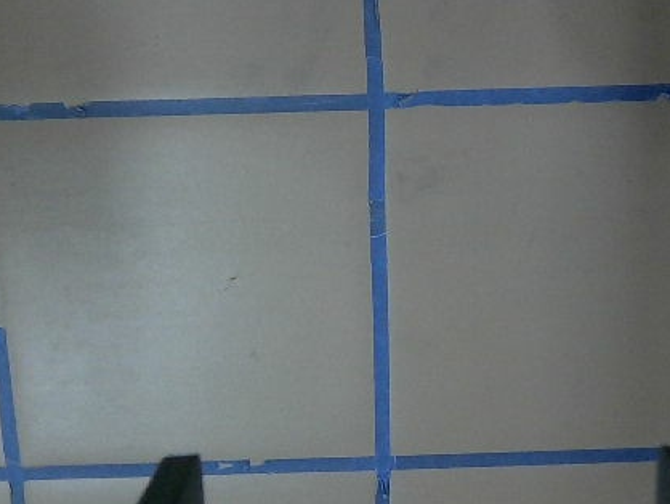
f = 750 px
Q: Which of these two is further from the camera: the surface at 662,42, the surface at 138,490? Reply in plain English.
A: Checking the surface at 662,42 against the surface at 138,490, the farther from the camera turns out to be the surface at 138,490.
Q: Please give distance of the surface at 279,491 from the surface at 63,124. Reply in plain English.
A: Measured in 3D, the distance from the surface at 279,491 to the surface at 63,124 is 27.6 centimetres.
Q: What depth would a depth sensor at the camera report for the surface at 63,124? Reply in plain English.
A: The camera's distance to the surface at 63,124 comes out to 46.0 centimetres.
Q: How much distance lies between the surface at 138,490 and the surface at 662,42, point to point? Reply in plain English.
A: Taking depth into account, the surface at 138,490 and the surface at 662,42 are 44.3 centimetres apart.
